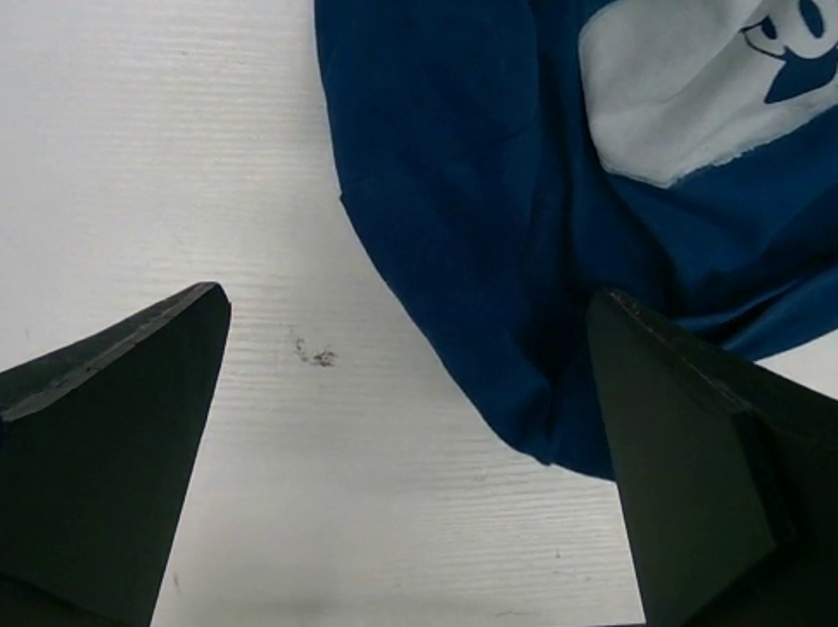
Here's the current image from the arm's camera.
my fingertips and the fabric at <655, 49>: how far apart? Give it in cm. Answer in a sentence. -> Distance from the claw tips to the fabric at <655, 49> is estimated at 12.7 cm.
